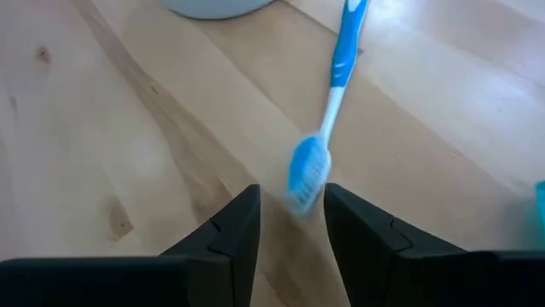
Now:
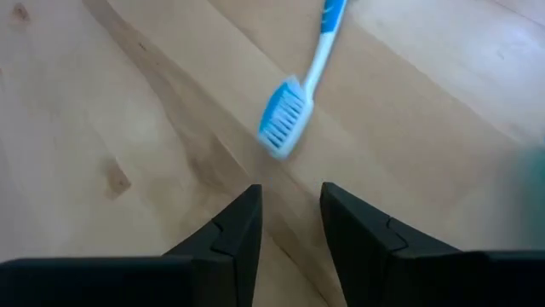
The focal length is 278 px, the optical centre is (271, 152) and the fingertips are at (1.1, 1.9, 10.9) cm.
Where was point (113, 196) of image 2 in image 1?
[114, 239]
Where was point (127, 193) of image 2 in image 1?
[128, 236]
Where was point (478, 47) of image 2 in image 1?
[476, 99]
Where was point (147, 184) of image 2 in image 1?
[150, 227]
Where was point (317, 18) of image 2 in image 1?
[326, 71]
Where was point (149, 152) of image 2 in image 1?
[153, 194]
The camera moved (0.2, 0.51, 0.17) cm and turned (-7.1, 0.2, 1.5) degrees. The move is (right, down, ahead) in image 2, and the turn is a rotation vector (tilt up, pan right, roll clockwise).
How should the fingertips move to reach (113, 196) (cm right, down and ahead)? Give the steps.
Match in image 1: (114, 239)
Lens distortion: small
With the camera's turn undone = (114, 239) rotated by (7.1, -0.2, -1.5) degrees = (119, 206)
Disparity in y = 206 - 196 = 10 px
Pixels from centre = 206 - 152 = 54 px
Depth = (focal length * move down - pixels from centre * move ahead) / disparity = (278 * 0.51 - 54 * 0.17) / 10 = (141.78 - 9.18) / 10 = 132.6 / 10 = 13.3 cm
Right of the camera = (x - centre x) * depth / focal length = (113 - 271) * 13.3 / 278 = -7.6 cm
Down from the camera = (y - centre y) * depth / focal length = (196 - 152) * 13.3 / 278 = 2.1 cm
Offset = (right, down, depth) - fingertips = (-7.6, 2.1, 13.3) - (1.1, 1.9, 10.9) = (-8.7, 0.2, 2.4) cm
Is that point where the fingertips would close? no
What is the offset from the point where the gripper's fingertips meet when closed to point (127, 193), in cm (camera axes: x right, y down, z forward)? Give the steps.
Match in image 1: (128, 236)
Lens distortion: small
With the camera's turn undone = (128, 236) rotated by (7.1, -0.2, -1.5) degrees = (133, 203)
Disparity in y = 203 - 193 = 10 px
Pixels from centre = 203 - 152 = 51 px
Depth = (focal length * move down - pixels from centre * move ahead) / disparity = (278 * 0.51 - 51 * 0.17) / 10 = (141.78 - 8.67) / 10 = 133.11 / 10 = 13.3 cm
Right of the camera = (x - centre x) * depth / focal length = (127 - 271) * 13.3 / 278 = -6.9 cm
Down from the camera = (y - centre y) * depth / focal length = (193 - 152) * 13.3 / 278 = 2.0 cm
Offset = (right, down, depth) - fingertips = (-6.9, 2.0, 13.3) - (1.1, 1.9, 10.9) = (-8.0, 0.1, 2.4) cm
Is that point where the fingertips would close? no
